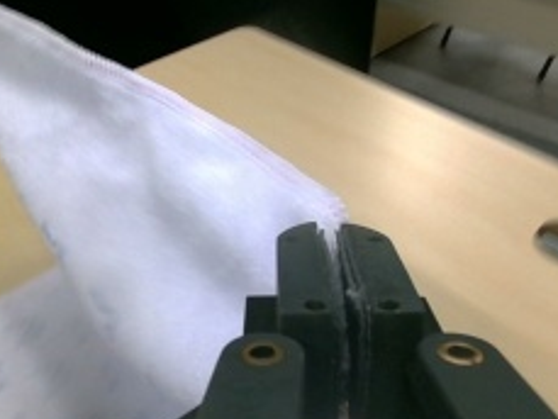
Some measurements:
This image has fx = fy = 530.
(1) Estimate the camera's range to point <1, 227>. Reply in plain English.
Solution: Seen from the camera, point <1, 227> lies at a depth of 19.7 inches.
(2) Estimate the distance from the camera to point <313, 91>. Reply in plain English.
Solution: The range from the camera to point <313, 91> is 24.6 inches.
(3) Which one is closer up, point <478, 166> or point <525, 96>? Reply in plain English.
Solution: Weighing point <478, 166> against point <525, 96> for camera distance, the nearer is point <478, 166>.
(4) Is point <140, 93> nearer to the camera than point <403, 45>, or the other way round? Reply in plain English.
Solution: In the depth comparison of point <403, 45> and point <140, 93>, the closer one is point <140, 93>.
(5) What's the camera depth reading for point <40, 300>? Reply in plain English.
Solution: Point <40, 300> appears at a camera distance of 16.6 inches.
